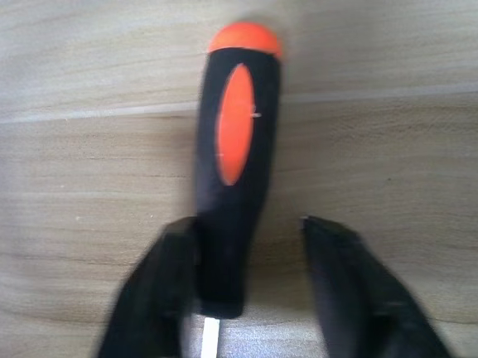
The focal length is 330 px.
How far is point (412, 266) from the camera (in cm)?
11.0
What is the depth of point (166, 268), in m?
0.08
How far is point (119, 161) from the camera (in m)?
0.13
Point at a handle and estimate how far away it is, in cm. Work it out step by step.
Pixel: (239, 105)
Opposite edges: (215, 317), (248, 22)
Span in the image = √((248 − 215)² + (317 − 22)²) = 297 px
Real span ≈ 9.5 cm
Depth = focal length × real span / span in the image = 330 × 9.5 / 297 = 10.6 cm
